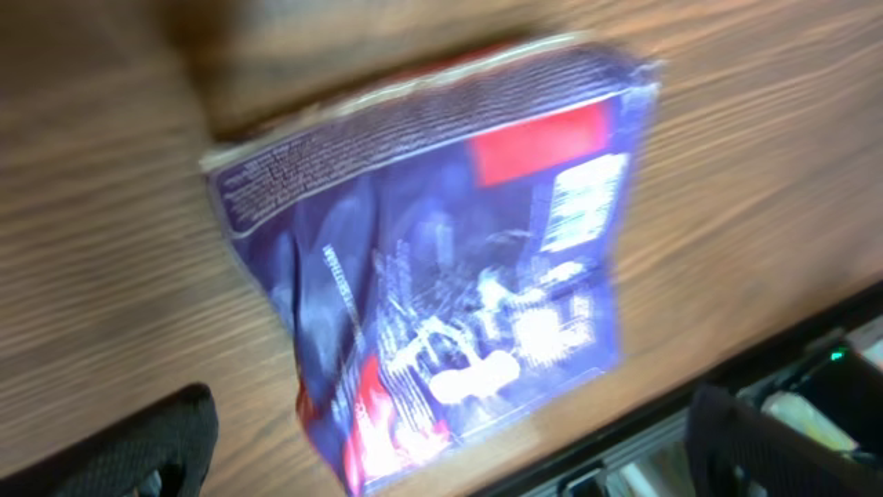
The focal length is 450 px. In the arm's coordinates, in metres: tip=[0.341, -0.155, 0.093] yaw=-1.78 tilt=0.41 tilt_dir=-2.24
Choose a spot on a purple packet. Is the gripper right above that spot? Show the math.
Purple packet: at (421, 206)
Spot straight below the gripper: (385, 283)
Error right in the picture ≈ 0.011 m
Error up in the picture ≈ 0.023 m
Picture right, in the arm's axes = (cos(yaw), sin(yaw)) = (cos(-1.78), sin(-1.78)) = (-0.208, -0.978)
Picture up, in the arm's axes = (-sin(yaw), cos(yaw)) = (0.978, -0.208)
Move = error right × picture right + error up × picture up = 0.011 × (-0.208, -0.978) + 0.023 × (0.978, -0.208) = (0.020, -0.016) m
Target = tip + move = (0.341, -0.155) + (0.020, -0.016) = (0.361, -0.171) m
Distance to move = √(0.020² + (-0.016)²) = 0.026 m
Lined up (within 0.02 m)? 0.026 ≥ 0.02, so no
